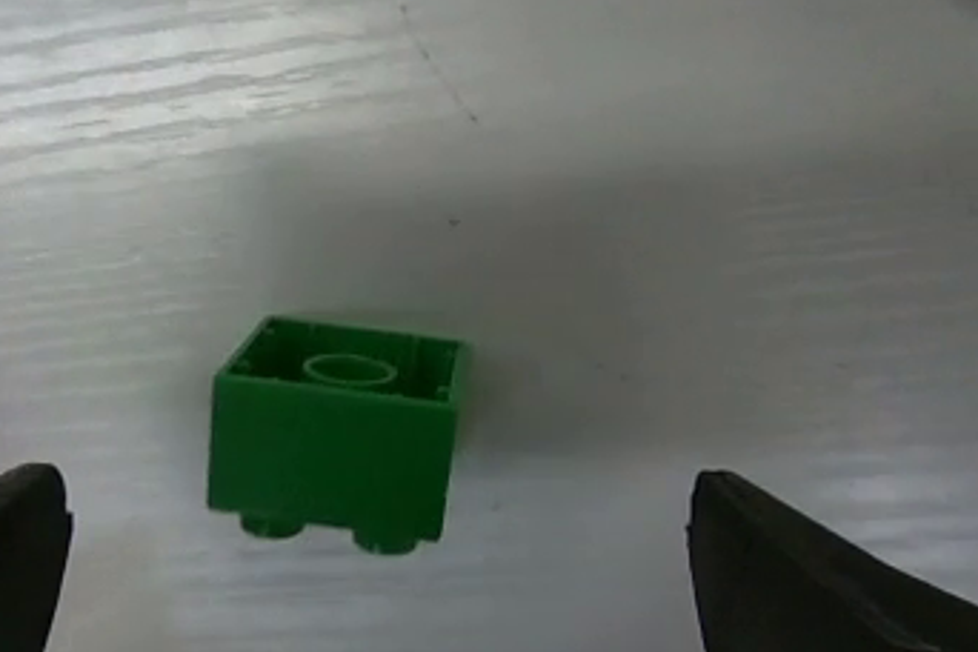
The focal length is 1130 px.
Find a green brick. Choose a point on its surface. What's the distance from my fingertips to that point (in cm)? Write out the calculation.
Where the fingertips would meet: pixel (372, 496), depth ≈ 14.9 cm
Green brick: pixel (338, 418), depth ≈ 14.3 cm
Forward = object depth - fingertip depth = 14.3 - 14.9 = -0.6 cm
Right of the fingertips ≈ -0.4 cm
Down from the fingertips ≈ -1.1 cm
Straight-line distance = √(forward² + right² + down²) = √((-0.6)² + (-0.4)² + (-1.1)²) = 1.3 cm
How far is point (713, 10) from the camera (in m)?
0.155
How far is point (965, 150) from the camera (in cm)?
15.7
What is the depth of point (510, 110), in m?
0.161
